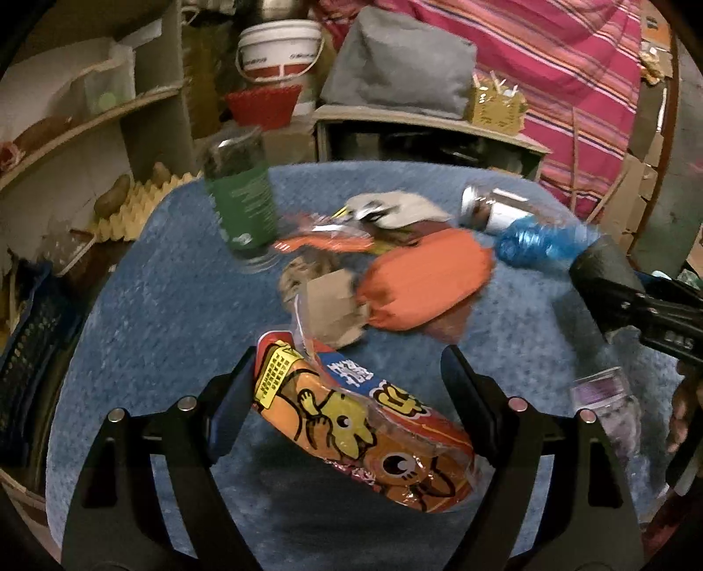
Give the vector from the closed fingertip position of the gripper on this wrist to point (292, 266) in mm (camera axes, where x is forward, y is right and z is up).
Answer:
(63, -42, 44)

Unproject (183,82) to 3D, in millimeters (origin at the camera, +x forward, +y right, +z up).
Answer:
(452, -427, 502)

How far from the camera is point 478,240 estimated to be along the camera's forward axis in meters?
0.30

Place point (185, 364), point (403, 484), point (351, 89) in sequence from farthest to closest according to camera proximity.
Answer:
point (351, 89), point (185, 364), point (403, 484)

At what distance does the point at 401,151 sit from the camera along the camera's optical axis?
2.869 ft

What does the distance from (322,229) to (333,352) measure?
0.362 feet

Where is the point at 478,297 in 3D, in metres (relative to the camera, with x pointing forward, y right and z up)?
(0.231, 0.116, -0.016)

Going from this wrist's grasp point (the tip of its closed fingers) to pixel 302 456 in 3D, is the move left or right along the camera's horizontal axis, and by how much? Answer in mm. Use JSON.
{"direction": "left", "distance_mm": 29}

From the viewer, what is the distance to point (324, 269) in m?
0.18

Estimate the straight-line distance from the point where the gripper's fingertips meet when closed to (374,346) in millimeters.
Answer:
69

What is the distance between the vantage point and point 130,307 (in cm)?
20.6

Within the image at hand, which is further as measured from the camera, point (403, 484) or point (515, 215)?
point (515, 215)

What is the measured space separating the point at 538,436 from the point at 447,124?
807mm

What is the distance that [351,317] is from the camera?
17.5cm

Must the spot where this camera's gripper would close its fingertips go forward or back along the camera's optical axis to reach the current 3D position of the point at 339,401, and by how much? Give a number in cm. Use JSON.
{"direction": "back", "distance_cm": 4.5}

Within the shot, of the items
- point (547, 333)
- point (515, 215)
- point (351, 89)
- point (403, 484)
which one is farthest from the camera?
point (351, 89)

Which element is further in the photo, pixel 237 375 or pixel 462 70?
pixel 462 70

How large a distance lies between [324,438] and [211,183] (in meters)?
0.20

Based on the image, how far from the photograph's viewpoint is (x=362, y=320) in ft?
0.63

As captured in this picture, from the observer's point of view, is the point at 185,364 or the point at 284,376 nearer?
the point at 284,376

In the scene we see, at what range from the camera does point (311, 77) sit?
75.5cm

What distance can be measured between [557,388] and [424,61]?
0.86 m

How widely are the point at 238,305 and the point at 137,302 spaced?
0.394 ft

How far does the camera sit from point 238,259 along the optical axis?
24.4 cm

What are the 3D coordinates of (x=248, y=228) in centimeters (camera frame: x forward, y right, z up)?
(21.9, -8.8, 4.5)

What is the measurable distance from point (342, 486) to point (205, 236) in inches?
11.39

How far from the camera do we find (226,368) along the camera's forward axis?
0.574 ft
